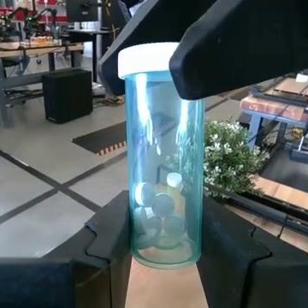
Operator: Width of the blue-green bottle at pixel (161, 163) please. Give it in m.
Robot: 0.024 m.
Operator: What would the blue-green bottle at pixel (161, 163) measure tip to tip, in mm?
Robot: 66 mm.
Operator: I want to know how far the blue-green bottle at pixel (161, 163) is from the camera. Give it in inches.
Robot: 3.2 in.
